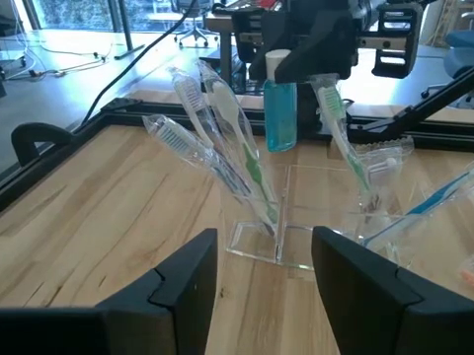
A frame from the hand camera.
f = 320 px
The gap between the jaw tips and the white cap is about 7.8 inches.
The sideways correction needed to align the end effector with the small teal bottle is 1.0 inches to the right.
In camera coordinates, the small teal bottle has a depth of 10.9 inches.
